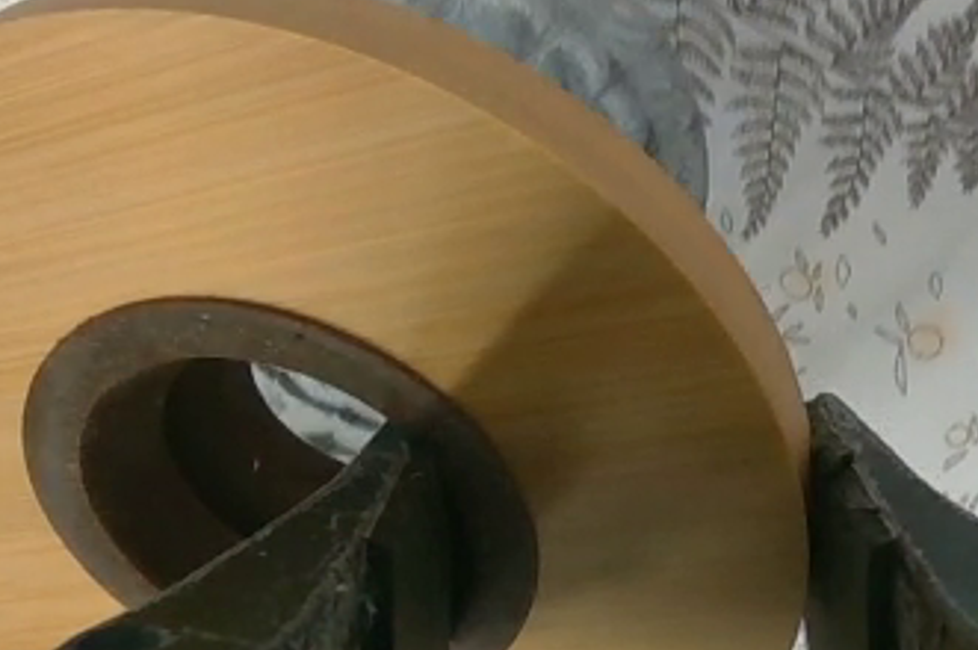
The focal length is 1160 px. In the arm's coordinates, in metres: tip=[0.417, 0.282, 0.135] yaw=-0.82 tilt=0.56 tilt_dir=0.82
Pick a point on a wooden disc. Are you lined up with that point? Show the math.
Wooden disc: at (279, 143)
Going straight down, the gripper lands at: (634, 418)
Offset right in the picture ≈ -0.031 m
Offset up in the picture ≈ 0.043 m
Picture right, in the arm's axes = (cos(yaw), sin(yaw)) = (cos(-0.82), sin(-0.82)) = (0.682, -0.731)
Picture up, in the arm's axes = (-sin(yaw), cos(yaw)) = (0.731, 0.682)
Move = offset right × picture right + offset up × picture up = -0.031 × (0.682, -0.731) + 0.043 × (0.731, 0.682) = (0.010, 0.052) m
New position = tip + move = (0.417, 0.282) + (0.010, 0.052) = (0.427, 0.334) m
Length of the move = √(0.010² + 0.052²) = 0.053 m
Lined up (within 0.02 m)? 0.053 ≥ 0.02, so no
